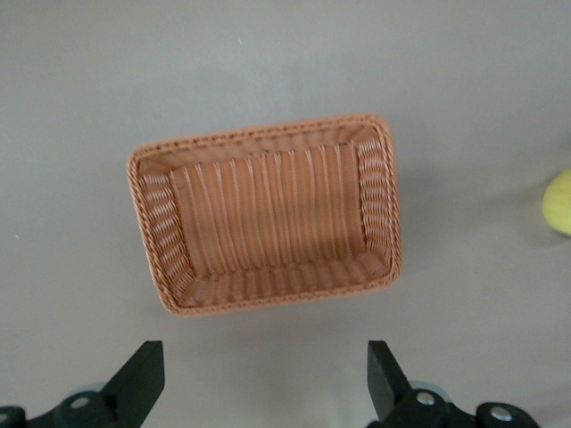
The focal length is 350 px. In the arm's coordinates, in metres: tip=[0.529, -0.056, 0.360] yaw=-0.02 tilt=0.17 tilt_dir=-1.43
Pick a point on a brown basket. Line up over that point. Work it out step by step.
Brown basket: pixel (147, 224)
Going straight down, the gripper lands at: (274, 198)
Error right in the picture ≈ -0.167 m
Error up in the picture ≈ -0.018 m
Picture right, in the arm's axes = (cos(yaw), sin(yaw)) = (cos(-0.02), sin(-0.02)) = (1.000, -0.020)
Picture up, in the arm's axes = (-sin(yaw), cos(yaw)) = (0.020, 1.000)
Move = error right × picture right + error up × picture up = -0.167 × (1.000, -0.020) + (-0.018) × (0.020, 1.000) = (-0.167, -0.015) m
New position = tip + move = (0.529, -0.056) + (-0.167, -0.015) = (0.362, -0.071) m
Length of the move = √((-0.167)² + (-0.015)²) = 0.168 m
Lined up already (within 0.02 m)? 0.168 ≥ 0.02, so no
